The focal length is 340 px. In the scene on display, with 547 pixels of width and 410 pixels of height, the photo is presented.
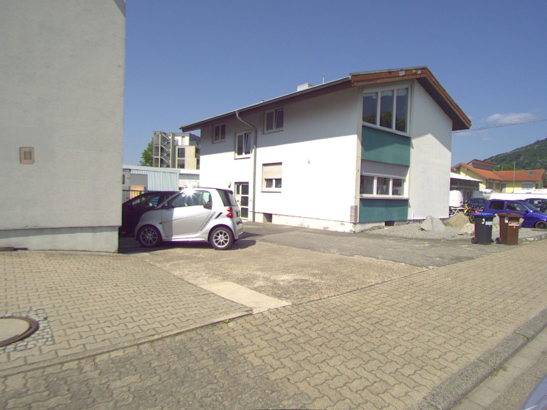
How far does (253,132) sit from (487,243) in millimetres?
11794

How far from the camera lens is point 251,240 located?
10.4m

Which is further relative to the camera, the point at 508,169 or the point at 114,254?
the point at 508,169

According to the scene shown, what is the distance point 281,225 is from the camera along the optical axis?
50.0 ft

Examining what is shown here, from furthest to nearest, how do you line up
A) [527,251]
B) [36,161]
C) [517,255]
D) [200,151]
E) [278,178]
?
[200,151] > [278,178] > [527,251] > [517,255] > [36,161]

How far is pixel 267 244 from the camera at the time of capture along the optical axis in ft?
31.5

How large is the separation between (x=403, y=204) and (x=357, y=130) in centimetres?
429

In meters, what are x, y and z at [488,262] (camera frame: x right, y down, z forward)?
(4.53, 1.17, 7.00)

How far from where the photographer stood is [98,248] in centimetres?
736

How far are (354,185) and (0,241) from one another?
406 inches

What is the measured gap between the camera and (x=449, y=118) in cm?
1723

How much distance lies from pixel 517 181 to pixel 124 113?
263 feet

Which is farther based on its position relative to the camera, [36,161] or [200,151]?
[200,151]

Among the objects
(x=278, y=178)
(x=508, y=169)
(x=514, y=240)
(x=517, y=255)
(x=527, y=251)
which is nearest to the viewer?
(x=517, y=255)

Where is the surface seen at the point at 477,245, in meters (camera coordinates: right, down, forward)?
(5.82, 1.12, 9.46)

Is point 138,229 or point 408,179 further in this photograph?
point 408,179

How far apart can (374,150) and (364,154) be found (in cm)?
66

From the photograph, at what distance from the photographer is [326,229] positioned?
1344 centimetres

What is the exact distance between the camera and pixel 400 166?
1466 cm

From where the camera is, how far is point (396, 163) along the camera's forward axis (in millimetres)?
14452

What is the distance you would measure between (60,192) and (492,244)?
35.8 ft

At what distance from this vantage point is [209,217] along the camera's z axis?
8.73 m

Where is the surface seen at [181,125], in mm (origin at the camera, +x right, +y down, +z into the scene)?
(-5850, -4875, 21844)
